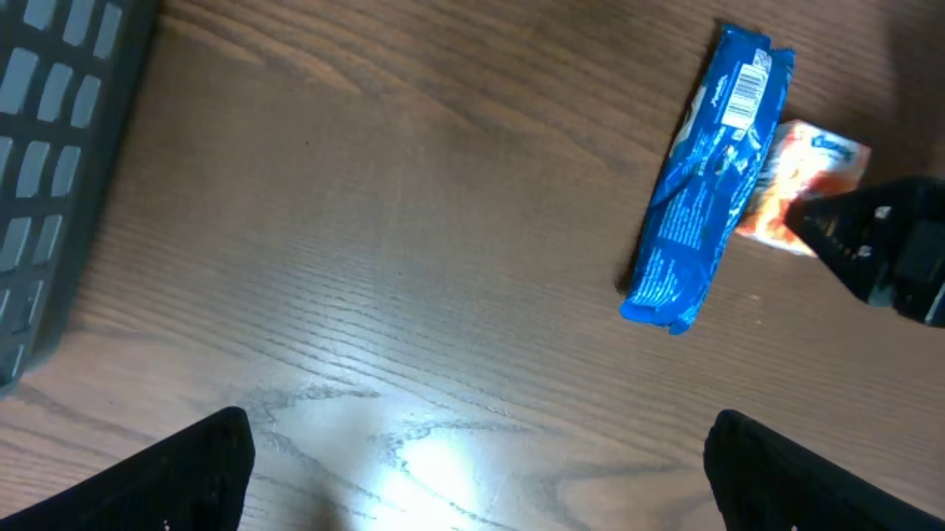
Sideways distance, fingertips to the orange pack? Tell me briefly. Answer: Around 208 millimetres to the right.
How far are the tips of the gripper jaws from the blue packet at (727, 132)? Tell me briefly. Answer: It measures 273 millimetres.
how far ahead of the gripper tips is the orange pack along its axis
Tell me briefly. Answer: Roughly 219 millimetres ahead of the tips.
